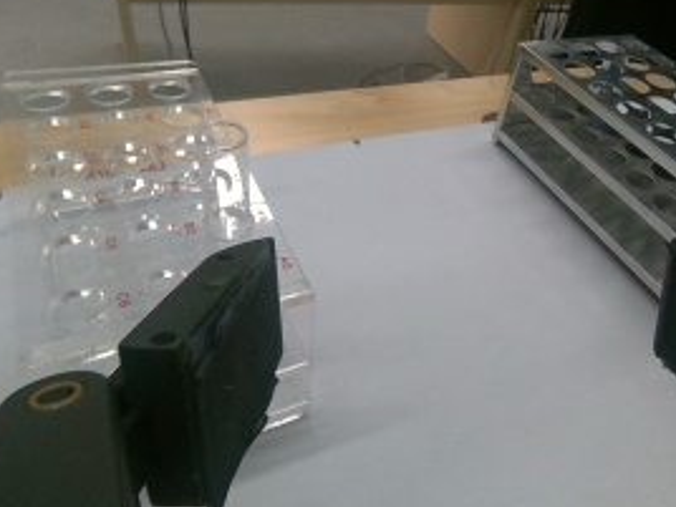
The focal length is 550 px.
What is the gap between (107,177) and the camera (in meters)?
0.206

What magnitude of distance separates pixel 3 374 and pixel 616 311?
277mm

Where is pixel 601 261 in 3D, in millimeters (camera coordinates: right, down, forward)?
(152, 4, 298)

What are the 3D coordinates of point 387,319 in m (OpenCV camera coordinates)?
(0.024, 0.031, 0.258)

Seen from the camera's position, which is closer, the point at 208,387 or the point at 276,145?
the point at 208,387

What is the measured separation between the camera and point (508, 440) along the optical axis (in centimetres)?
21.5

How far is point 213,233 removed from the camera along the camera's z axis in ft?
0.624

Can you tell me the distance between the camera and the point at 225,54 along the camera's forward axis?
1962 millimetres

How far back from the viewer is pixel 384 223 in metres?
0.307

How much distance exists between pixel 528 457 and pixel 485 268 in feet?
0.352

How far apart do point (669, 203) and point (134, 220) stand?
24.9cm

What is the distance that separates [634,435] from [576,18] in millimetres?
1385

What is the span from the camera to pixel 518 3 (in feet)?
5.393

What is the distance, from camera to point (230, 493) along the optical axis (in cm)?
19.6

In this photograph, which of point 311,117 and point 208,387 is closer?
point 208,387

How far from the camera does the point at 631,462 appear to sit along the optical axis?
0.209 m

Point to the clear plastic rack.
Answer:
(132, 200)

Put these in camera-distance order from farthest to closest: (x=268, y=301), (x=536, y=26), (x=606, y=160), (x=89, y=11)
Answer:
(x=89, y=11) → (x=536, y=26) → (x=606, y=160) → (x=268, y=301)
